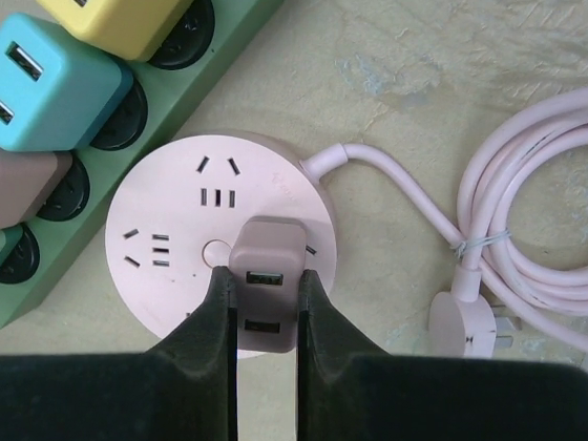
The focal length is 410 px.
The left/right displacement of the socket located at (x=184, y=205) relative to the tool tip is 38 millimetres to the left.
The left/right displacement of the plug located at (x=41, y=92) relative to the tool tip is 71 millimetres to the left.
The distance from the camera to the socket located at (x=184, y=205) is 182 millimetres.
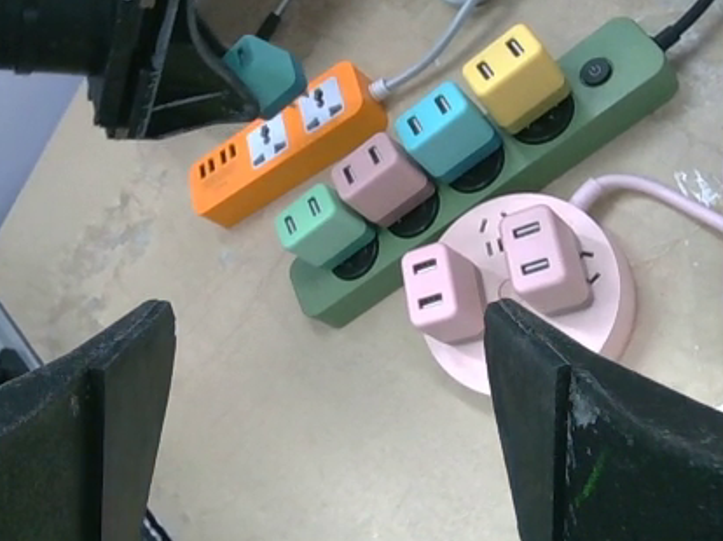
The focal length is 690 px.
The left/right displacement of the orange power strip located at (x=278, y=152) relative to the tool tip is 38 millimetres to the left.
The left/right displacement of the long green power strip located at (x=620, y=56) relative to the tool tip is 151 millimetres to the right.
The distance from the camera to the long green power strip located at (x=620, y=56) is 357 millimetres.
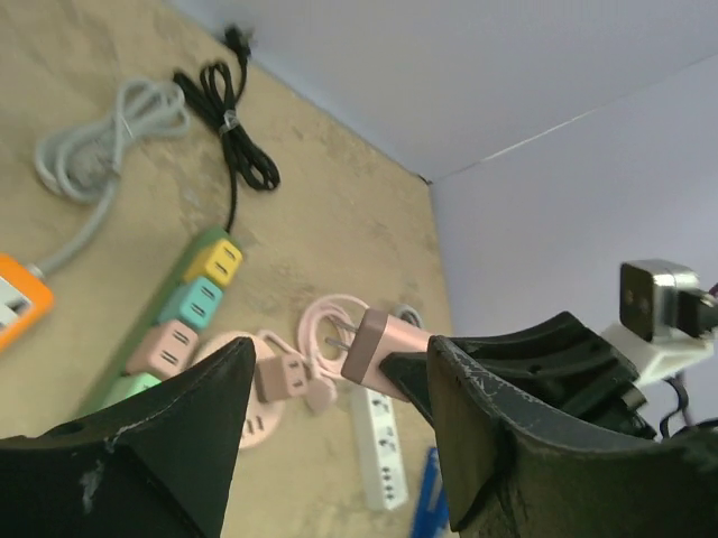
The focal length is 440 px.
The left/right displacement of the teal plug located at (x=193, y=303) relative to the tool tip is 125 millimetres to the left.
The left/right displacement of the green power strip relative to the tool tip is 176 millimetres to the left.
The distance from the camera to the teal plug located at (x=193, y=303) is 340 millimetres.
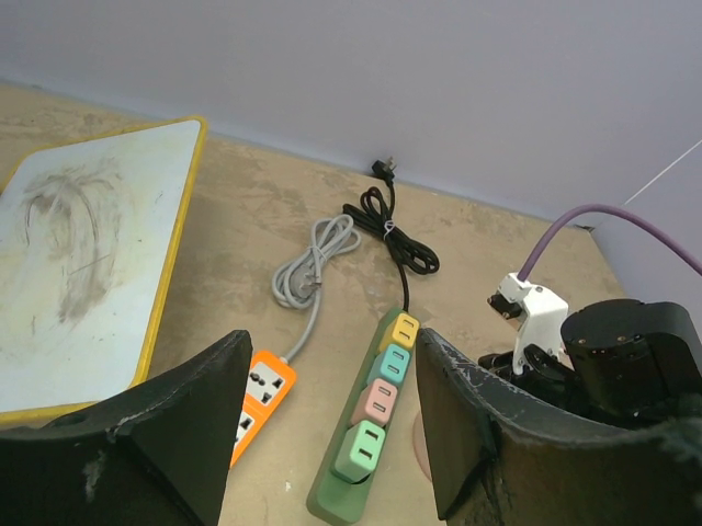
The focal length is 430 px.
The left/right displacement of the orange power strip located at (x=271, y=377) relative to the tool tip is 74 millimetres to the left.
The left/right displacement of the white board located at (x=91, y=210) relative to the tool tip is 225 millimetres to the left.
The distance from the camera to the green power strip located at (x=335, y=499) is 374 millimetres.
